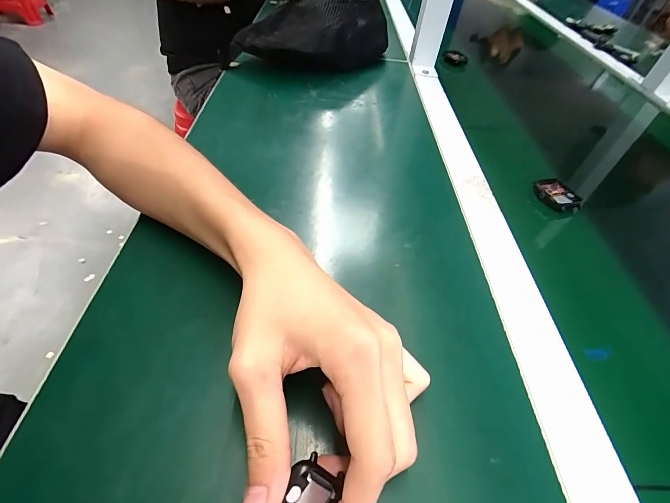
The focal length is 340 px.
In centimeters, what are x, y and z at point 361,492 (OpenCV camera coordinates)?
(1.1, 10.3, 14.7)

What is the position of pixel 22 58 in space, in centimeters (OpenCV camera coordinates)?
(-24.4, -15.0, 26.7)

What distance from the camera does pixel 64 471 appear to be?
0.571 ft

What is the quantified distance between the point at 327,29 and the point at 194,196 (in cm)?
38.6

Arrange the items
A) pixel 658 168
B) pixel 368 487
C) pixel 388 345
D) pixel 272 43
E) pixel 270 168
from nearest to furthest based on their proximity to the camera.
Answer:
pixel 368 487, pixel 388 345, pixel 270 168, pixel 272 43, pixel 658 168

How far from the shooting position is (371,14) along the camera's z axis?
1.889ft

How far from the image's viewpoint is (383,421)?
0.488 feet

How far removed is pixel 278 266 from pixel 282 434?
0.092 m

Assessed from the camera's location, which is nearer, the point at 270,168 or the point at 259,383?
the point at 259,383

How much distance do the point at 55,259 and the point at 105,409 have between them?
4.126 feet

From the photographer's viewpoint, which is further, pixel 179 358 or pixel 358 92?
pixel 358 92

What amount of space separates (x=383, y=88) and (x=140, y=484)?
1.759 feet

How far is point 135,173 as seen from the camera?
0.273 meters

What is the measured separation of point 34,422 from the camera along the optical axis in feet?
0.624

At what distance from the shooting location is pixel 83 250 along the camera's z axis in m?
1.197

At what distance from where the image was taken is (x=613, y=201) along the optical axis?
109.4 cm

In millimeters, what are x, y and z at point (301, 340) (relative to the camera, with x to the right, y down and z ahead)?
(-17, 44, 169)

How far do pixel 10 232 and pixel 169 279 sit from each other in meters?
1.420

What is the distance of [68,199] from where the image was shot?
1.370m

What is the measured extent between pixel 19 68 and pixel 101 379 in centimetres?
24.1

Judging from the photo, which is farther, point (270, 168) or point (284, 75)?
point (284, 75)

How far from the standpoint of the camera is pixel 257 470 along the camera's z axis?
0.490 feet

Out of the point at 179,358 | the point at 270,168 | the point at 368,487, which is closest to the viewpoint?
the point at 368,487
